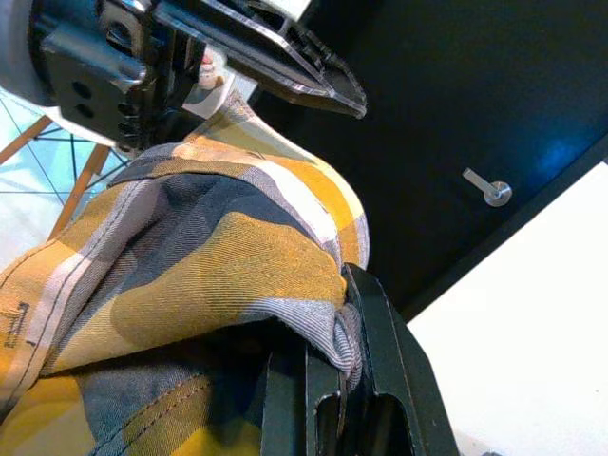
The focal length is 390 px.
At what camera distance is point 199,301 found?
0.247 ft

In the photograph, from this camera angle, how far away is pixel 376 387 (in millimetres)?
67

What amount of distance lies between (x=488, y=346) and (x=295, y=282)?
97.1 centimetres

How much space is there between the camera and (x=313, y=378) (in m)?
0.069

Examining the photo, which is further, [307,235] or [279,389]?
[307,235]

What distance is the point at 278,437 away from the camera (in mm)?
65

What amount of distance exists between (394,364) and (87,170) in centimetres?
104.7

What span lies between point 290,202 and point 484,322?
93.2 centimetres

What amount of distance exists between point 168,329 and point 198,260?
0.65 inches

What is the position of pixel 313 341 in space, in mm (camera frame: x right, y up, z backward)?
(2, -22, -71)

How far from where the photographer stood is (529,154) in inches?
35.48

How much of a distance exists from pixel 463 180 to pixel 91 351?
1000mm

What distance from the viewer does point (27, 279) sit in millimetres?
98

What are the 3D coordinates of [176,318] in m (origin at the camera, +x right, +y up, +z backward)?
(-0.027, -0.020, -0.079)

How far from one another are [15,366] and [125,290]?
3.4 cm

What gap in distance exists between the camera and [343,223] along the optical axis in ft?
0.395

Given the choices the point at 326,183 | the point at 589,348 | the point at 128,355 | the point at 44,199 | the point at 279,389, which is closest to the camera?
the point at 279,389

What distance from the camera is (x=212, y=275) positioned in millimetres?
75

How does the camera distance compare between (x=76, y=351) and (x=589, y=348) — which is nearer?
(x=76, y=351)

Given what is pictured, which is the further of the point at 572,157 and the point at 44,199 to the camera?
the point at 44,199

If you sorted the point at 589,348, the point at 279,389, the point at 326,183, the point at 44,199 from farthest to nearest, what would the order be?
the point at 44,199 > the point at 589,348 > the point at 326,183 > the point at 279,389

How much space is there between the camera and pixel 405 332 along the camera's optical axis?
8.2cm

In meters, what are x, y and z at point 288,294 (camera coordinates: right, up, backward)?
(-0.003, -0.014, -0.072)
